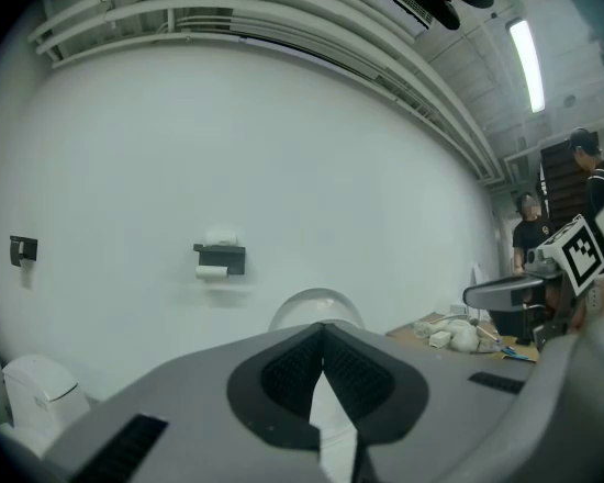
**Question:** Tell me the distance from the viewpoint to the raised lid at (315, 303). Measure in millimeters. Roughly is fine. Answer in JSON.
**Answer:** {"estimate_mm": 499}

**Question:** Please report the distance between the lens and the point at (293, 267). Measure in millimeters. Roughly is fine. Answer in JSON.
**Answer:** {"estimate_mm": 684}

**Question:** Give the depth of the point at (407, 333) relative to the camera. Measure in millimeters. Roughly is fine. Answer in JSON.
**Answer:** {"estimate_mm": 738}

**Question:** Distance of the point at (247, 304) from camera < 1400 millimeters? Answer in JSON.
**Answer:** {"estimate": true}

**Question:** what is distance of the point at (198, 321) to the camera
Measure in millimeters. Roughly is fine. Answer in JSON.
**Answer:** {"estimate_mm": 533}

**Question:** depth of the point at (298, 278)
Measure in millimeters. Roughly is fine. Answer in JSON.
**Answer:** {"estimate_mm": 683}

